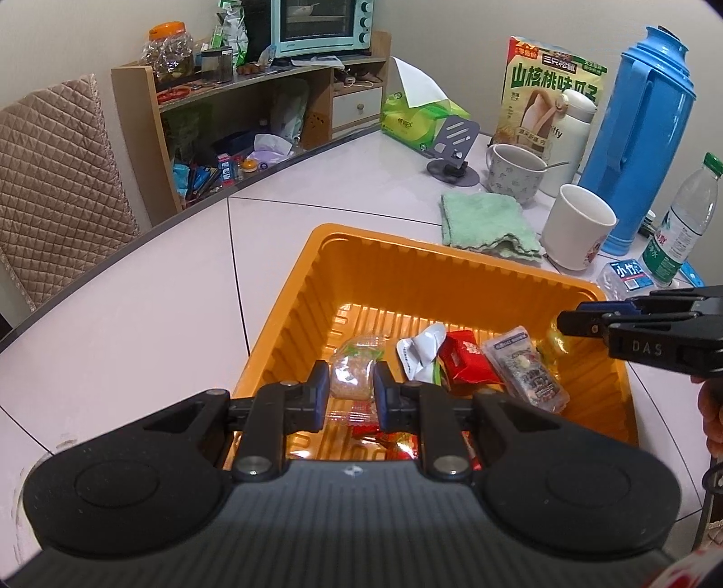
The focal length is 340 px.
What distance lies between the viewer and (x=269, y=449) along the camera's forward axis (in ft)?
0.213

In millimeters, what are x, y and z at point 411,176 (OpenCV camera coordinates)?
(89, -167, 492)

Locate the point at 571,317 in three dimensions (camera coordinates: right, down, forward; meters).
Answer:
(0.158, 0.022, 0.207)

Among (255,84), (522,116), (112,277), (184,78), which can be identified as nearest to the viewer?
(112,277)

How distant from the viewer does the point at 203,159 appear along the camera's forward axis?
1003 millimetres

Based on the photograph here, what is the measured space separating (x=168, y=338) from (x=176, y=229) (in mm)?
168

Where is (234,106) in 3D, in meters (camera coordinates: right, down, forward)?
(-0.456, -0.689, 1.112)

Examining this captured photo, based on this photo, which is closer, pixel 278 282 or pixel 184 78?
pixel 278 282

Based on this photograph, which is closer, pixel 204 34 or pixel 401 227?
pixel 401 227

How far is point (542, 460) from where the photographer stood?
55 mm

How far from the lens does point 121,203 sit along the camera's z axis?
30.12 inches

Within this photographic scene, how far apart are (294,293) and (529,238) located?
29.7cm

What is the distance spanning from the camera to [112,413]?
8.52 inches

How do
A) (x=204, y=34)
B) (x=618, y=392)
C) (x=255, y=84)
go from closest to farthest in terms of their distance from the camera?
(x=618, y=392) < (x=204, y=34) < (x=255, y=84)

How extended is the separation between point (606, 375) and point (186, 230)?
0.463 m

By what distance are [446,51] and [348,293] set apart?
1094 millimetres

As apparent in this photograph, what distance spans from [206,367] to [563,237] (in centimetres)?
40.3

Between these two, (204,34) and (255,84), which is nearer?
(204,34)

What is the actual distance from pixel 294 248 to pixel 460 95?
1023 mm

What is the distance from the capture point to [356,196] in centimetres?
44.3

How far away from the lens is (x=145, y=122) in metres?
0.659

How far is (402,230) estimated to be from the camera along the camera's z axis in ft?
1.308

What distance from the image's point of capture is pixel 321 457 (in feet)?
0.704
